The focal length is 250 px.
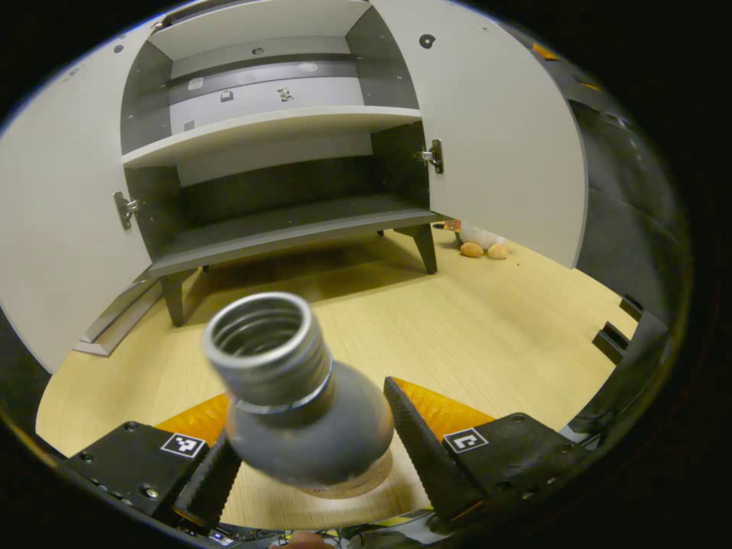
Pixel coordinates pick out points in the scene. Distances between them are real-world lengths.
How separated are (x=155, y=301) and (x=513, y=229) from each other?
62.3 cm

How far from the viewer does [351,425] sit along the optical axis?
71mm

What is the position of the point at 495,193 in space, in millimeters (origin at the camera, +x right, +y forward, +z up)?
(150, 234, 102)

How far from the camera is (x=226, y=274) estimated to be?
0.459m

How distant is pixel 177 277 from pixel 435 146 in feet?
1.419

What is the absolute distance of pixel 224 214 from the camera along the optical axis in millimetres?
468

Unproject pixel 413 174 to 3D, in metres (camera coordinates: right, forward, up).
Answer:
(0.088, 0.383, 0.193)

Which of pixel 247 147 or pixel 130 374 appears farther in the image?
pixel 247 147

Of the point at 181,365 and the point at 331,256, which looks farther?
the point at 331,256

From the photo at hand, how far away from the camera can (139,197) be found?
0.717 feet

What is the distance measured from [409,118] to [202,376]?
1.640 ft

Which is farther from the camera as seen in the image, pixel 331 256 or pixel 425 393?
pixel 331 256

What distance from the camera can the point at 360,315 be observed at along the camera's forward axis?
32.4 cm

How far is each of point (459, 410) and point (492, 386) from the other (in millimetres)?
149

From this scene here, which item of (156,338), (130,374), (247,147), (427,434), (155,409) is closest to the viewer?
(427,434)

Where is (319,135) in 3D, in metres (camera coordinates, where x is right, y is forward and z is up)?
(-0.084, 0.429, 0.334)

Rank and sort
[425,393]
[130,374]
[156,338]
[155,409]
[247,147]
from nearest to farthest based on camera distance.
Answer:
[425,393] → [155,409] → [130,374] → [156,338] → [247,147]

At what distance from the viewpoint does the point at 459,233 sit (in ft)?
1.584

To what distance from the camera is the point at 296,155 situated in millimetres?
468

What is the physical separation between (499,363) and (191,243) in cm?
47.2

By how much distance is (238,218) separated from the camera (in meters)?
0.437

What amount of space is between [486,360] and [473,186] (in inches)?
8.94

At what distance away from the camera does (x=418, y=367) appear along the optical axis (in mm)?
239
